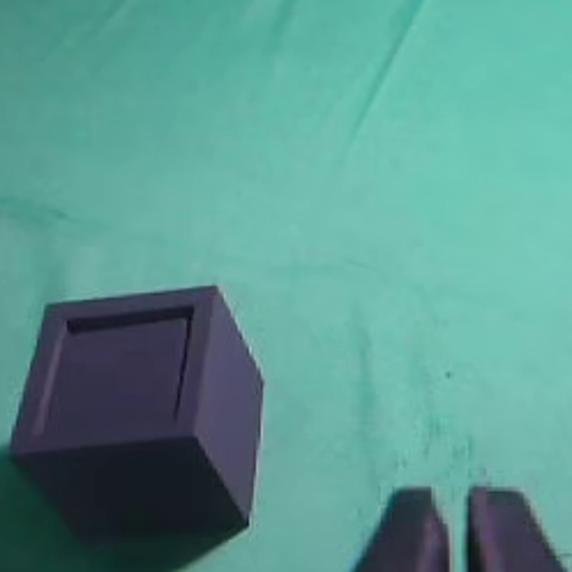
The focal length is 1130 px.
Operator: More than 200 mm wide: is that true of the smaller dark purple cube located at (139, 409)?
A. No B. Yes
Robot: A.
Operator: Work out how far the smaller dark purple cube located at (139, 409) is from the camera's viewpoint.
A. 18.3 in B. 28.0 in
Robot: A.
